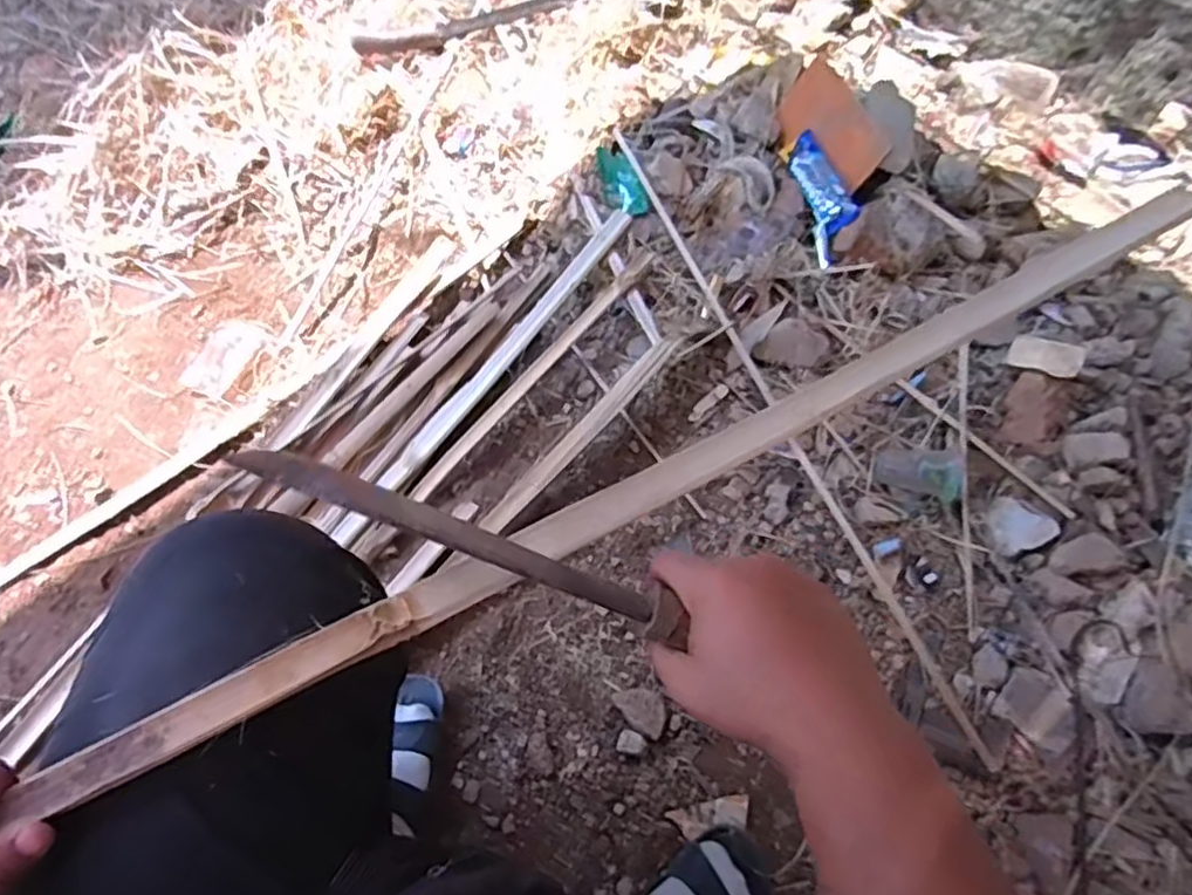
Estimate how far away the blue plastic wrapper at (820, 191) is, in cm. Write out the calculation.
Edges: (794, 143), (831, 264)
Physical span ~ 16.9 cm
Span in pixels = sqrt((831 - 794)**2 + (264 - 143)**2) = 127 px
Focal length ~ 730 px
Distance = focal length * physical span / span in pixels = 730 * 16.9 / 127 = 97.1 cm
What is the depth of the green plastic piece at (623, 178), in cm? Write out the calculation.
Edges: (600, 147), (638, 216)
Physical span ~ 11.0 cm
Span in pixels = sqrt((638 - 600)**2 + (216 - 147)**2) = 79 px
Distance = focal length * physical span / span in pixels = 730 * 11.0 / 79 = 101.6 cm
